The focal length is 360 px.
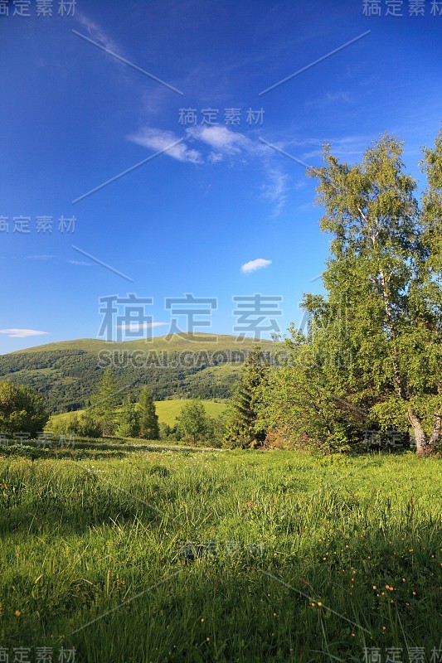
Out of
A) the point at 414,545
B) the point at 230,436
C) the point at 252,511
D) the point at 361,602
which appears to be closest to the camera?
the point at 361,602

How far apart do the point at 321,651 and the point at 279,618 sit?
1.61 ft

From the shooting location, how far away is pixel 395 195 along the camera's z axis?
19766 mm

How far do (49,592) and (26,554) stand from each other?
948 mm

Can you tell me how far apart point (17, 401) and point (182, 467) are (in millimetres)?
31444

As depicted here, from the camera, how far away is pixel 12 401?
117 ft

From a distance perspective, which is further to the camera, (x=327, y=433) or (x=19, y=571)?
(x=327, y=433)

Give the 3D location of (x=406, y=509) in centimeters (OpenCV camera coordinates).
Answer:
(320, 307, 617)

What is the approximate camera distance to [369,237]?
68.4 ft

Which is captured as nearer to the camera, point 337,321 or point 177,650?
point 177,650

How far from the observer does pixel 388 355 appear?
1720 centimetres

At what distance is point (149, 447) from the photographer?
112 ft

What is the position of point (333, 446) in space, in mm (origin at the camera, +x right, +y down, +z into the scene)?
(5638, 5742, 17875)

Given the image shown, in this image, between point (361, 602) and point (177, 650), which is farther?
point (361, 602)

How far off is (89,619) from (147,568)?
103 cm

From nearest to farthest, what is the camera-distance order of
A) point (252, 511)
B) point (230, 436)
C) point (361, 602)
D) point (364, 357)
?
point (361, 602), point (252, 511), point (364, 357), point (230, 436)

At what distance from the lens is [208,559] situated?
4406mm

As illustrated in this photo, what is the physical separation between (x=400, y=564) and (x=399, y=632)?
133 centimetres

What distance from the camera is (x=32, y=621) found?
3.12 metres

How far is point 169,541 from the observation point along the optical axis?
4.77 meters

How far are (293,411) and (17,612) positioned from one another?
16133 millimetres

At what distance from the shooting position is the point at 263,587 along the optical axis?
3.82 metres

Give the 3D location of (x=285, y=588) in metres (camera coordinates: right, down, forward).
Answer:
(0.68, 2.70, 3.75)
